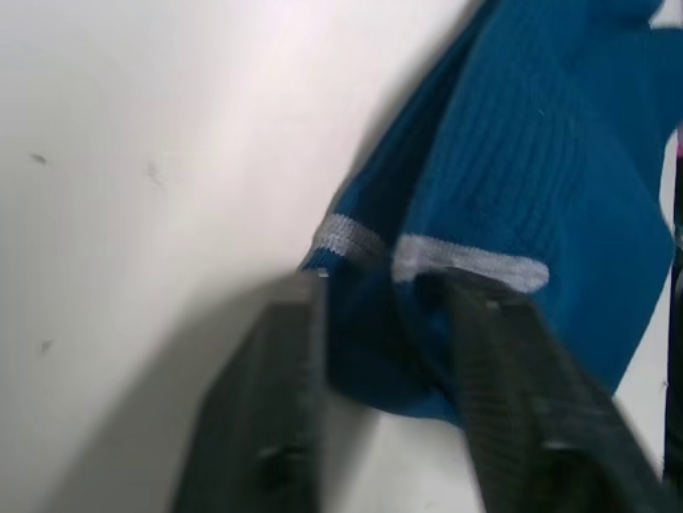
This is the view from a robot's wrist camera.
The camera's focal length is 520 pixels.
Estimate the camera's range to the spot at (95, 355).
8.0 cm
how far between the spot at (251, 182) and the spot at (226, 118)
1.4 cm
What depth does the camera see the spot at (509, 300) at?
8.2 cm
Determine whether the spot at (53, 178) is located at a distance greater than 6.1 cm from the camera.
yes
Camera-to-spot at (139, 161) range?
8.9 cm
